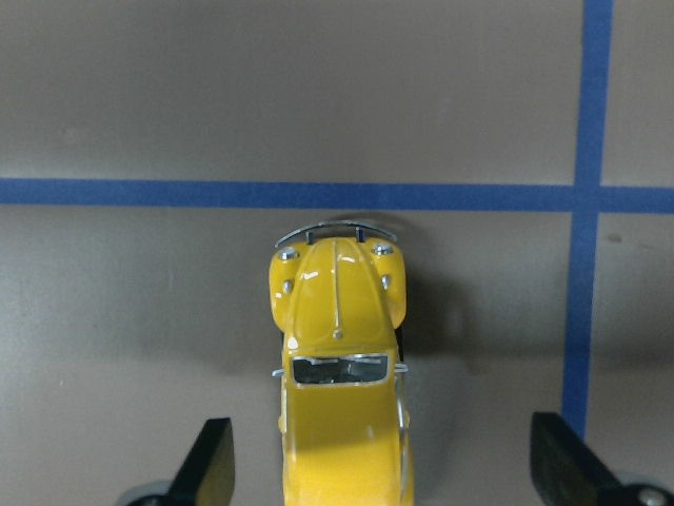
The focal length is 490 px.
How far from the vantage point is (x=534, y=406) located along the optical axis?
193 millimetres

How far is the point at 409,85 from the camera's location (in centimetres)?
18.2

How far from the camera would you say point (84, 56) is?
0.600ft

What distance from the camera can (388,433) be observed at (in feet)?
0.51

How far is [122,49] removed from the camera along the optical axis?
0.18 meters

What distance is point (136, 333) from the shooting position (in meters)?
0.19

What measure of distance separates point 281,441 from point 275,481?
0.02m

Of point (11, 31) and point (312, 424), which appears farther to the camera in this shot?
point (11, 31)

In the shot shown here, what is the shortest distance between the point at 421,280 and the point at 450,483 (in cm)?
8.4

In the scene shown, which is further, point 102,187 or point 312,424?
point 102,187

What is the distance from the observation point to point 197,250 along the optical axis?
190mm

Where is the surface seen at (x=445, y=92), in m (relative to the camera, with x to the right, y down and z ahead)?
(0.039, -0.060, 0.182)

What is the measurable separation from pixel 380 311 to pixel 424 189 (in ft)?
0.17

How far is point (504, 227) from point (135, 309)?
0.484 ft

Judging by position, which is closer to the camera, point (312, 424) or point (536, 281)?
point (312, 424)

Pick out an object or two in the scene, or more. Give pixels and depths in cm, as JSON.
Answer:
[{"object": "yellow beetle car", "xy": [343, 390], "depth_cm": 15.6}, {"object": "table", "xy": [126, 316], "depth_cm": 19.3}]

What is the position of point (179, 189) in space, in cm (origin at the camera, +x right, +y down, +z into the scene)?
(-6.2, -2.4, 18.7)

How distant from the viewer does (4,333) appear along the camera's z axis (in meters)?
0.19
